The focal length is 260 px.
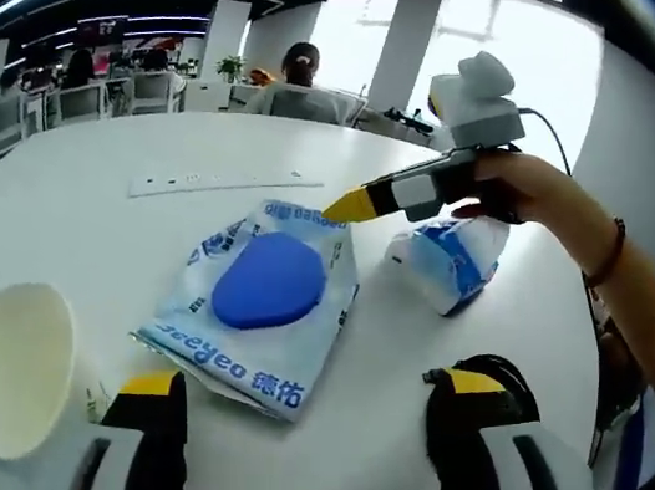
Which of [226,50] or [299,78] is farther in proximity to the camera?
[226,50]

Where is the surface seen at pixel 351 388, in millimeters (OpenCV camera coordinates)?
(17, 95, 156)

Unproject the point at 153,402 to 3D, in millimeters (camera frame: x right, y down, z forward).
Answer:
(-62, 56, 66)

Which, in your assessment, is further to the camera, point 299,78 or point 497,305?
point 299,78

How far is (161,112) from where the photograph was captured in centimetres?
210.1

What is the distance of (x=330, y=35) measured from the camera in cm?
343.1

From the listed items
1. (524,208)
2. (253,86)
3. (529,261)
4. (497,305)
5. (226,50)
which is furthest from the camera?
(226,50)

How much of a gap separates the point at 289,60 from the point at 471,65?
4.526 ft

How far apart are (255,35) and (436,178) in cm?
603.6

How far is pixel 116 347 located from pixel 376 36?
4.138 meters

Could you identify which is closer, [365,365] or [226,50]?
[365,365]

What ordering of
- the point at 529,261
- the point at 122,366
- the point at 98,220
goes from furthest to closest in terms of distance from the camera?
the point at 529,261 > the point at 98,220 > the point at 122,366

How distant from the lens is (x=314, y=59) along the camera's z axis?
1.173 meters

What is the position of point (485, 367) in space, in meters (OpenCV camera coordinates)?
(0.140, 0.106, 0.184)

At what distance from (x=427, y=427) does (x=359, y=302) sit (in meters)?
0.122

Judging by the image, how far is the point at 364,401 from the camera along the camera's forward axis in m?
0.151

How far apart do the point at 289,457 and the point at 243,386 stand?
1.96 inches

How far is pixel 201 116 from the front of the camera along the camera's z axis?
0.677 meters

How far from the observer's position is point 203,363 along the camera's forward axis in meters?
0.116

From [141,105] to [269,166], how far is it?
2.704 m

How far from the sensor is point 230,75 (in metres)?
2.852

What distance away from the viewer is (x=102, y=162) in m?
0.307

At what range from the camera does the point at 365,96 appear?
9.864ft
